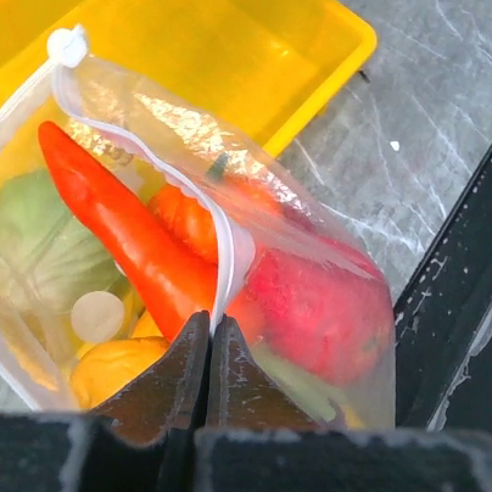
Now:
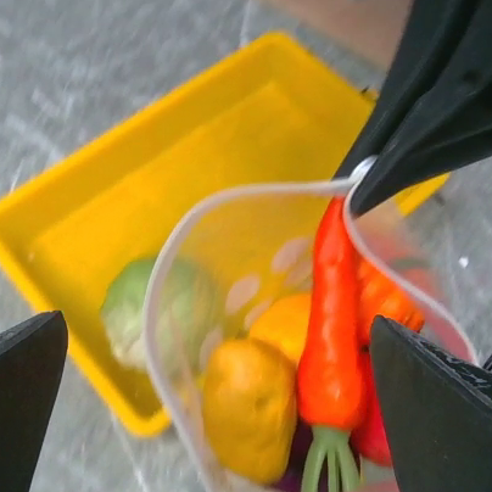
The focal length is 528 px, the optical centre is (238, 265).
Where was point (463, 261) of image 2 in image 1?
[394, 144]
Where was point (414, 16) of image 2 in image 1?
moved
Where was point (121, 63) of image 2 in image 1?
out of view
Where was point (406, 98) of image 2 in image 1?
moved
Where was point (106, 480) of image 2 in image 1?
hidden
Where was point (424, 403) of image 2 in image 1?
on the gripper
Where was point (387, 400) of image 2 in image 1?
on the gripper
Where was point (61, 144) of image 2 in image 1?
out of view
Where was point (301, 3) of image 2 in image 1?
out of view
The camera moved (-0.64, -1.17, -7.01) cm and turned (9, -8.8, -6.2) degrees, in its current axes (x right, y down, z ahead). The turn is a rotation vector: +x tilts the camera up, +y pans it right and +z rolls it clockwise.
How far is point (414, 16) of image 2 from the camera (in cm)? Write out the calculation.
In image 1: it moved, so can't triangulate
Depth by eye ≈ 21.3 cm
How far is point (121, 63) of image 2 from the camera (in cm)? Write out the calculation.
In image 1: out of view, so can't triangulate
Depth by eye ≈ 61.6 cm
